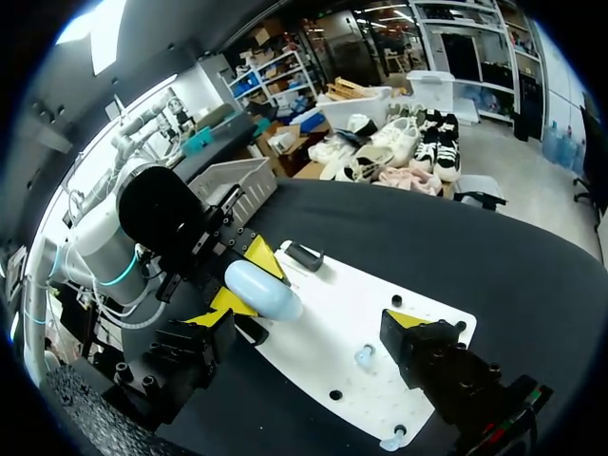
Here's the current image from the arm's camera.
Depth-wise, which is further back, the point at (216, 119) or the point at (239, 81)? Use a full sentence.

Between the point at (216, 119) and the point at (239, 81), the one lying at greater depth is the point at (239, 81).

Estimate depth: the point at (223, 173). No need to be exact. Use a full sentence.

The scene depth at the point at (223, 173) is 0.6 meters.

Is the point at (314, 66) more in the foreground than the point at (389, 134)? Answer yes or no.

no

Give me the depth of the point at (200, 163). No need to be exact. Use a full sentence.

The point at (200, 163) appears at a camera distance of 1.1 meters.

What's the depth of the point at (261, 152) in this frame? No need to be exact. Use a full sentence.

Measured from the camera, the point at (261, 152) is 1.4 meters away.

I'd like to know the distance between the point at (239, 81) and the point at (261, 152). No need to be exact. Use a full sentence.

The straight-line distance between the point at (239, 81) and the point at (261, 152) is 3.8 meters.

